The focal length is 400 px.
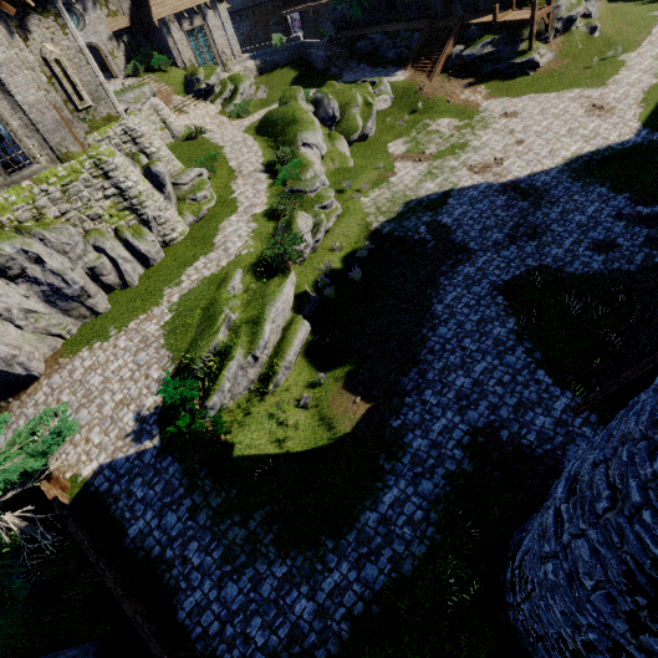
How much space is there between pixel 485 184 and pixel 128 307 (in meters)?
19.4

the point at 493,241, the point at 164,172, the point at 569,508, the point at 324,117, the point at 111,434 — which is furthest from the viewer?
the point at 324,117

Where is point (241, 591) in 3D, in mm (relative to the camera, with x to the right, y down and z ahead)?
(-2370, 7213, 11379)

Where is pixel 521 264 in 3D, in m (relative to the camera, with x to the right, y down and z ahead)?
(8.62, -2.90, 17.27)

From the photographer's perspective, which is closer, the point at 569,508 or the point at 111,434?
the point at 569,508

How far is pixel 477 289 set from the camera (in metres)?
16.9

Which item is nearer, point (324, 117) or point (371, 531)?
point (371, 531)

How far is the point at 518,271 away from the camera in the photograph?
1698cm

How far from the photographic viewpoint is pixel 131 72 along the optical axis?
3500 cm

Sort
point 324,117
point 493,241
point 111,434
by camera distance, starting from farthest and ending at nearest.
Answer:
point 324,117 > point 493,241 > point 111,434

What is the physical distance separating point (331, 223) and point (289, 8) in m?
52.4

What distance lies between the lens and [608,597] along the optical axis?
5120 mm

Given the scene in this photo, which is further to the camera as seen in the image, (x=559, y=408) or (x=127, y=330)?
(x=127, y=330)

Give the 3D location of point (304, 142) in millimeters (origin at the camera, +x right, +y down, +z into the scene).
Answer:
(-1525, -11781, 24738)

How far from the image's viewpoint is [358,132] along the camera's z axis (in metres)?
28.8

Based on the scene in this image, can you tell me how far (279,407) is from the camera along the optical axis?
48.1 feet

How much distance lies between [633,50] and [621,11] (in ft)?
32.1

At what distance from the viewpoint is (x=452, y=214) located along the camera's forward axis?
20.5 metres

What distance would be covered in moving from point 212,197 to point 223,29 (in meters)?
28.8

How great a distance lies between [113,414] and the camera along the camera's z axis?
1484cm

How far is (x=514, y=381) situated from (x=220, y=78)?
115ft

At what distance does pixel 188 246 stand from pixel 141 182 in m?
3.69

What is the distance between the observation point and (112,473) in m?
13.7
